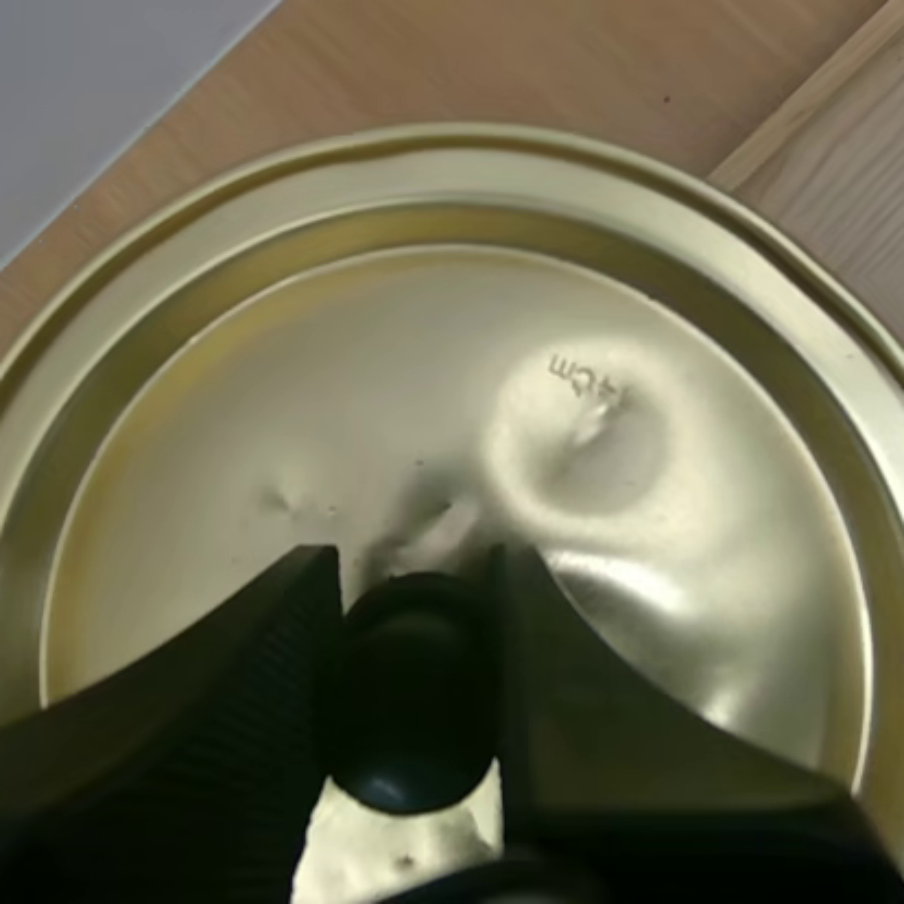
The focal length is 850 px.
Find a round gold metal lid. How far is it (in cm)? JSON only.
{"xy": [413, 348], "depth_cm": 13.8}
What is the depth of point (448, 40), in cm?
27.4
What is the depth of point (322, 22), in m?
0.278
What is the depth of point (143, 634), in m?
0.141
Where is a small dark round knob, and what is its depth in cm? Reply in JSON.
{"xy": [409, 706], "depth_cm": 11.0}
